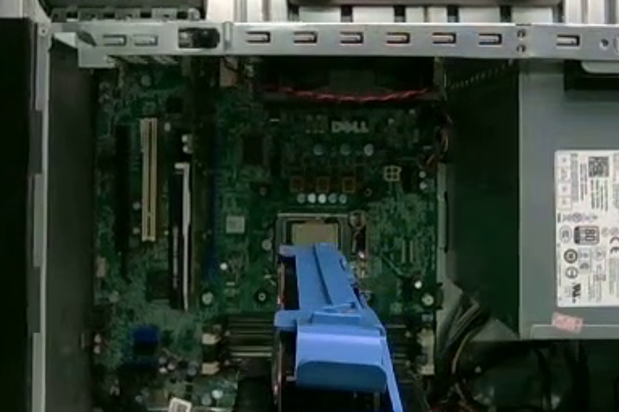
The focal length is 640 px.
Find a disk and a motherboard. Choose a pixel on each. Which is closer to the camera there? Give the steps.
Disk: pixel (333, 346), depth ≈ 12.7 cm
Motherboard: pixel (257, 207), depth ≈ 45.4 cm
Comparison: 12.7 < 45.4
Answer: disk
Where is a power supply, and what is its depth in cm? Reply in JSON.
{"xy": [589, 223], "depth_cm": 31.6}
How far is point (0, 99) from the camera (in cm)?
30.1
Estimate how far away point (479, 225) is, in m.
0.386
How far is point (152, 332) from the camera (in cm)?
44.7
